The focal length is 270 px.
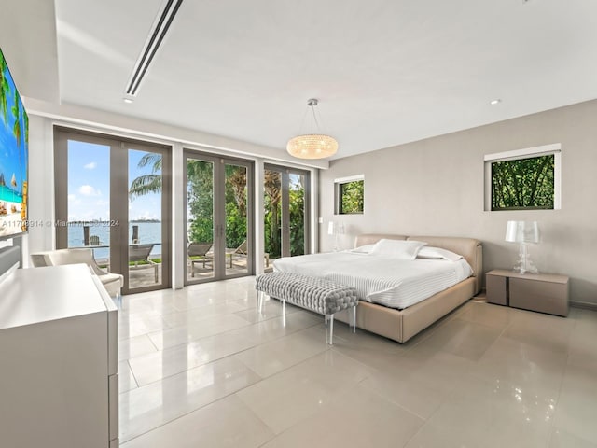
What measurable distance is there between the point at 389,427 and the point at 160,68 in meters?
3.52

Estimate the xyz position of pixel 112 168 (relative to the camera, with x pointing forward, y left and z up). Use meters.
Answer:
(4.26, 2.92, 0.87)

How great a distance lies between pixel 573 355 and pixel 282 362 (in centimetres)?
257

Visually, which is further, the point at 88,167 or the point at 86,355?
the point at 88,167

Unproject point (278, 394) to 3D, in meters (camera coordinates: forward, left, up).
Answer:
(1.89, 0.14, -1.19)

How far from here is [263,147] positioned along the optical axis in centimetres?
555

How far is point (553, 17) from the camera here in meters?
2.04

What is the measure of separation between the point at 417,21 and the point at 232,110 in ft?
8.13

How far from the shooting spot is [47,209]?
359 cm

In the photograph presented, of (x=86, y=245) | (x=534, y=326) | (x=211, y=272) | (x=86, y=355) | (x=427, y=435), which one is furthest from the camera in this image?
(x=211, y=272)

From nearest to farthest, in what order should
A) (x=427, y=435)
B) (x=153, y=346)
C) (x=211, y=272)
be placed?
(x=427, y=435) → (x=153, y=346) → (x=211, y=272)

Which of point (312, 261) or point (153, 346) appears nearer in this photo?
point (153, 346)

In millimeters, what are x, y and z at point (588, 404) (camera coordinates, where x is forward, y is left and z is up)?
(1768, -1890, -1178)

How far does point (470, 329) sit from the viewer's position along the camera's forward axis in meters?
2.98

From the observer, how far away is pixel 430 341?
8.92 feet

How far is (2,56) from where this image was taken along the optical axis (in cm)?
154

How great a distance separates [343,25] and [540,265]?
4186 millimetres

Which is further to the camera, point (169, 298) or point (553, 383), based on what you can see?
point (169, 298)

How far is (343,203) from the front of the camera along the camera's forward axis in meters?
6.82

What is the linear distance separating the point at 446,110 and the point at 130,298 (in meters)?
5.41

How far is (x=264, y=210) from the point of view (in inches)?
235

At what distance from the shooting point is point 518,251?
13.4 feet

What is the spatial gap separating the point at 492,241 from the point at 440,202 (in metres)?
1.03
